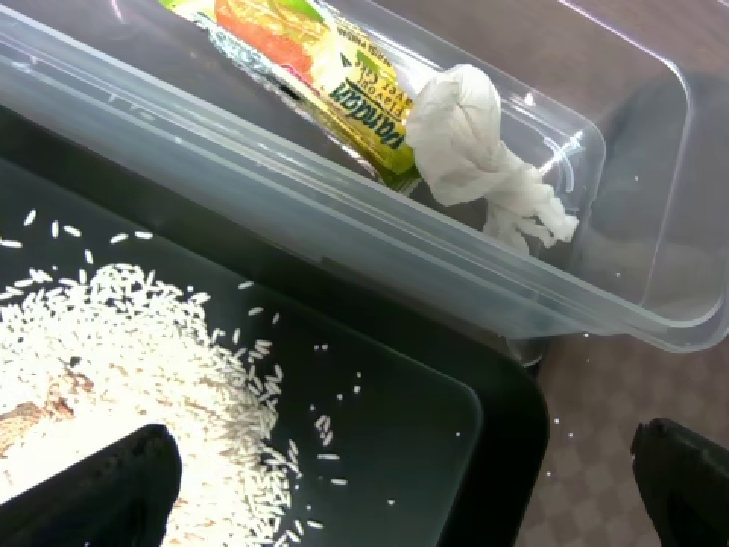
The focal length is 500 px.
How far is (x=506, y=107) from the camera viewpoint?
249 mm

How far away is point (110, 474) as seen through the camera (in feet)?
0.268

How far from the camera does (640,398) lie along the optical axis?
0.231 m

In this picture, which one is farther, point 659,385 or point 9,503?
point 659,385

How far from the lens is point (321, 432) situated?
0.205 m

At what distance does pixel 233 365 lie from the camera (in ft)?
0.674

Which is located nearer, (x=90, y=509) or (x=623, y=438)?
(x=90, y=509)

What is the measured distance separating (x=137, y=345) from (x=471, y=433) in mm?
144

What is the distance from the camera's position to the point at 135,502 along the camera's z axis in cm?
8.9

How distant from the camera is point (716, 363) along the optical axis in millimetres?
242

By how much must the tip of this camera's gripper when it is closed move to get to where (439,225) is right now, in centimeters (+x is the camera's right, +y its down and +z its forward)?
(1.3, -4.6, 3.3)

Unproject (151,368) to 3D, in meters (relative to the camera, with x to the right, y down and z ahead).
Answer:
(-0.084, 0.037, 0.201)

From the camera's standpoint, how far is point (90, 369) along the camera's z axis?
0.197m

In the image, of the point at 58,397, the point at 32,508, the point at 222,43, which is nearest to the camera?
the point at 32,508

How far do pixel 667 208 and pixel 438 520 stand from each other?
154 millimetres

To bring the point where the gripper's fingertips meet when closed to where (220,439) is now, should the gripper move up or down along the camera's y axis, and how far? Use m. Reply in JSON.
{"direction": "down", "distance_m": 0.031}

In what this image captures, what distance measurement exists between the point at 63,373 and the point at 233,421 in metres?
0.066

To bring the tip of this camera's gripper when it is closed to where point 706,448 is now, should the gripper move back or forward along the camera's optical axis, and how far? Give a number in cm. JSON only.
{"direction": "back", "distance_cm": 2.3}

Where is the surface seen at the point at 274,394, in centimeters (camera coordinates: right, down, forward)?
(-3.7, 5.0, 20.5)

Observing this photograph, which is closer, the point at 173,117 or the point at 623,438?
the point at 173,117

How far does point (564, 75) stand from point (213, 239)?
17.8 centimetres

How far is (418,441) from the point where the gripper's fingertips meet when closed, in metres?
0.123

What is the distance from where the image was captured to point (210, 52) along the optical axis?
0.762 feet

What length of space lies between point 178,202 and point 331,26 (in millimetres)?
109

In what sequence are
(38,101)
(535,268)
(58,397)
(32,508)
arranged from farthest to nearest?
(58,397)
(38,101)
(535,268)
(32,508)

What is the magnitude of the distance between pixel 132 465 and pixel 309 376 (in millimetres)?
123

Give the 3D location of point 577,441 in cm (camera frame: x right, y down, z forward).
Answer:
(9.9, 7.8, 22.1)
